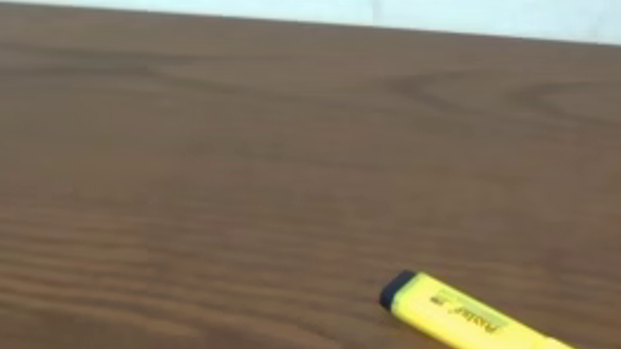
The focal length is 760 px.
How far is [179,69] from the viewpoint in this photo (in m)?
0.559

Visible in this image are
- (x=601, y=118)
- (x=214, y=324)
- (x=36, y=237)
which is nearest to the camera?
(x=214, y=324)

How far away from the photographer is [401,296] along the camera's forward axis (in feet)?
1.092

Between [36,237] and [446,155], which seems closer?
[36,237]

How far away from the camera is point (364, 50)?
1.914 feet

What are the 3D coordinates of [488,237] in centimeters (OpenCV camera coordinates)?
(9.3, 3.3, 38.9)

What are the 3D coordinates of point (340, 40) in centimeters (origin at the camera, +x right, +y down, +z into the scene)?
(2.5, -10.2, 59.6)

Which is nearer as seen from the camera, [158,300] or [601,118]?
[158,300]

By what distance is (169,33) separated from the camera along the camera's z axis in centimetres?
61.0

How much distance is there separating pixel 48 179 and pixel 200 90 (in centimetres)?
12.9

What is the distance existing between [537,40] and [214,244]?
337mm

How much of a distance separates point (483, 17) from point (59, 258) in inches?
14.83

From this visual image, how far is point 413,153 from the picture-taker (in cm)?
46.0

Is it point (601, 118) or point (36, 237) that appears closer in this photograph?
point (36, 237)

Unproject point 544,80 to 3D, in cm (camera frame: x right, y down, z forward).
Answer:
(16.9, -6.7, 54.0)

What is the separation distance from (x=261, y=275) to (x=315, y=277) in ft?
0.085

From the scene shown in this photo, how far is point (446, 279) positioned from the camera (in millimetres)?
361

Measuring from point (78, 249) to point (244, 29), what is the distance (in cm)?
28.3

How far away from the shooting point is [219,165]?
1.479 ft

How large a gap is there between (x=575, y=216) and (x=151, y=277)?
0.224 m

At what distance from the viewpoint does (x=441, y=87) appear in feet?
1.741

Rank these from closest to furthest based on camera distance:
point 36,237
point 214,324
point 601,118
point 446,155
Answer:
point 214,324, point 36,237, point 446,155, point 601,118

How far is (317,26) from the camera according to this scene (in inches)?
24.32
